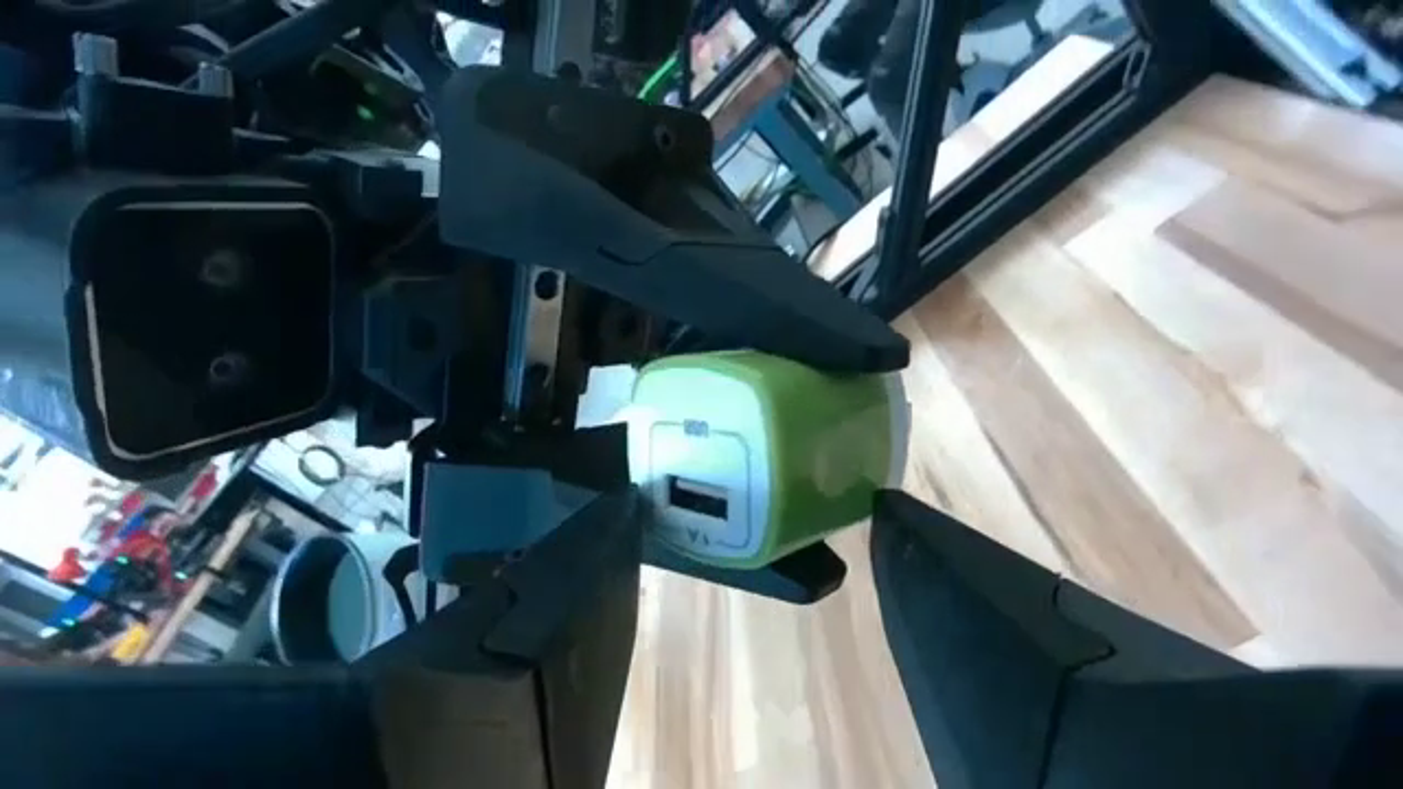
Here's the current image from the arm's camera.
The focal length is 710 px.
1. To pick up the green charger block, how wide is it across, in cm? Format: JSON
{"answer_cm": 2.7}
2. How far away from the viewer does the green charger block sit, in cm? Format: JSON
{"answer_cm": 9.1}
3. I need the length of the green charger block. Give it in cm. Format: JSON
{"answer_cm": 4.0}
